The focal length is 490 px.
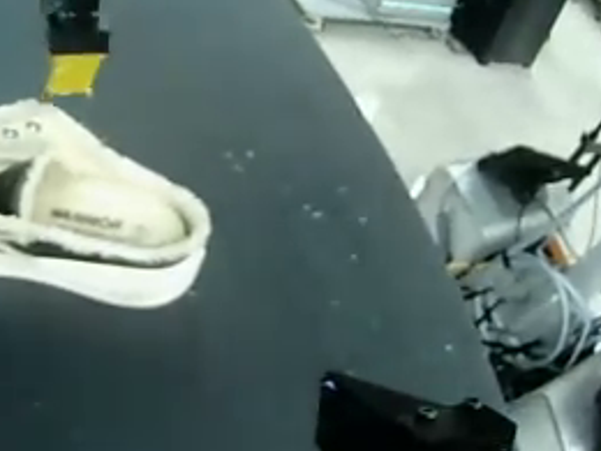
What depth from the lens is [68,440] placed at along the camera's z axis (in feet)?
0.804

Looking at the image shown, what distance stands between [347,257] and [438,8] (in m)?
2.043

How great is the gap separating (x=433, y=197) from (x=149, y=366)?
1.005 metres

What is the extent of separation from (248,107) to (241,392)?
25.9 cm

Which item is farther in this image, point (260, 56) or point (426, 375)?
point (260, 56)

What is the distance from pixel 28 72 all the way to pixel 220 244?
26.1 cm

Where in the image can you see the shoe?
(33, 211)

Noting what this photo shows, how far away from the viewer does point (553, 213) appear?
116.5 centimetres

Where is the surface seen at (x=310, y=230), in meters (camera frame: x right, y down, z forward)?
(0.008, 0.004, 0.381)

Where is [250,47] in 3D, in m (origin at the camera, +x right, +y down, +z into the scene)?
(-0.046, -0.190, 0.503)

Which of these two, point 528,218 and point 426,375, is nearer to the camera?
point 426,375

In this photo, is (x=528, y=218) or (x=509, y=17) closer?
(x=528, y=218)

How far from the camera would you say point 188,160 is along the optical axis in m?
0.388

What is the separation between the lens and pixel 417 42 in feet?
6.833

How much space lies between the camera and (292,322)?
1.091ft

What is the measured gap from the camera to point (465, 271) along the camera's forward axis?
110.9 centimetres

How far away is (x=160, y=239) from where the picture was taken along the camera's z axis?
1.024 feet

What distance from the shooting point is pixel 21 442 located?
234 millimetres
